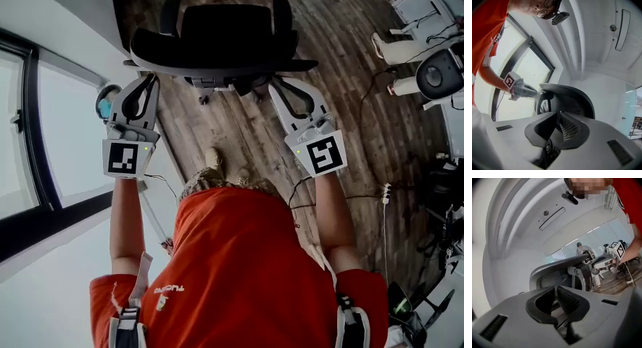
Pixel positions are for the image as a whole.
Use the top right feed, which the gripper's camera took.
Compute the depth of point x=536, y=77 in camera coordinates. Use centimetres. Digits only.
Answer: 109.5
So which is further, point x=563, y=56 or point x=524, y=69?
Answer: point x=563, y=56
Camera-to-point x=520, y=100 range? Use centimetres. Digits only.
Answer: 83.1
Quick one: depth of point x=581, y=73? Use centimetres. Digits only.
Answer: 194.0
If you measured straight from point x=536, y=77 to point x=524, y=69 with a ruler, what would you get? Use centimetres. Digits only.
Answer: 31.9
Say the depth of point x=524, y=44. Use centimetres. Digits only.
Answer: 62.4
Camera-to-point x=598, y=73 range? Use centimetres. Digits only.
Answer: 179.3
